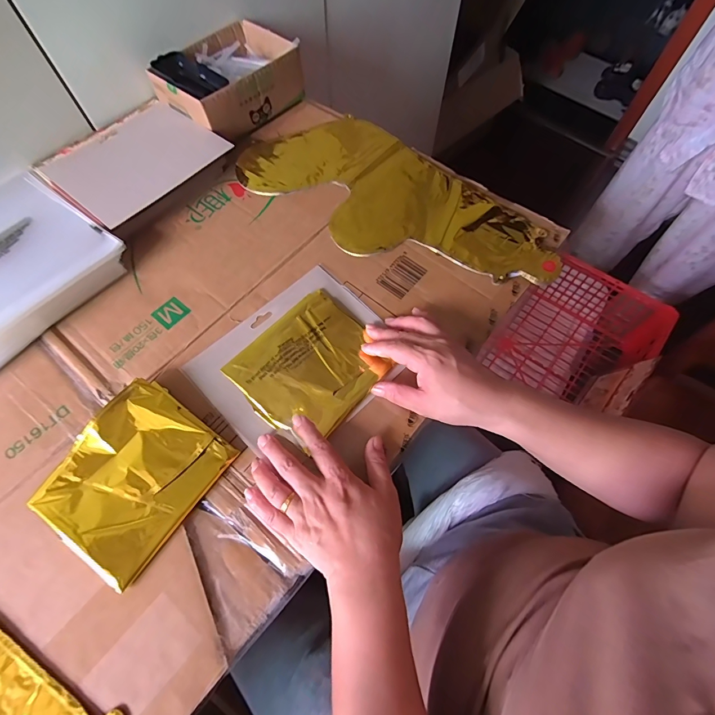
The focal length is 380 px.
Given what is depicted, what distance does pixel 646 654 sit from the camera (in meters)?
0.181

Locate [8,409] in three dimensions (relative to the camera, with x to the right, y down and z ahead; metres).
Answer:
(-0.363, 0.054, 0.390)

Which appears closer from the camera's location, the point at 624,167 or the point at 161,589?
the point at 161,589

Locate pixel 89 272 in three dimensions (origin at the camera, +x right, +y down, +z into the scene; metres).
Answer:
(-0.305, -0.097, 0.428)

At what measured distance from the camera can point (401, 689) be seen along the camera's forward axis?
0.245 meters

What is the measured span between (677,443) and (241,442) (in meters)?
0.402

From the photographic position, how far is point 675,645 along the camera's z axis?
18.3 centimetres

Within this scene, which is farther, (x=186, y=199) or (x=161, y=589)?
(x=186, y=199)

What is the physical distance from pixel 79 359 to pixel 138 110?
403 millimetres

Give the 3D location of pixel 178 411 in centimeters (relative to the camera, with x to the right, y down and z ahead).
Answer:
(-17.4, 5.2, 36.6)

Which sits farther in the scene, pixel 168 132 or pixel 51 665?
pixel 168 132

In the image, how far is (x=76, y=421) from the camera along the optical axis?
38.2 centimetres

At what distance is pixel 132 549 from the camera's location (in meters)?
0.323

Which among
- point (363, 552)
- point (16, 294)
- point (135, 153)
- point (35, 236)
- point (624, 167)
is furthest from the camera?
point (624, 167)

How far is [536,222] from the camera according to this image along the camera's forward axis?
506mm

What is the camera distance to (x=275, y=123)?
59.5cm

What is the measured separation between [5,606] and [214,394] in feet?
0.774

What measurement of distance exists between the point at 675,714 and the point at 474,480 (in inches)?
13.97

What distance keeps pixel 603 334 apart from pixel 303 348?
817mm

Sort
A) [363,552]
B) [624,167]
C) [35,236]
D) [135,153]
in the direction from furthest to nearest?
[624,167], [135,153], [35,236], [363,552]

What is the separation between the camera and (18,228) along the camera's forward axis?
0.459m

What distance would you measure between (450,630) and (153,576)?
0.264 metres

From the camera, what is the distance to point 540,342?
0.890 meters
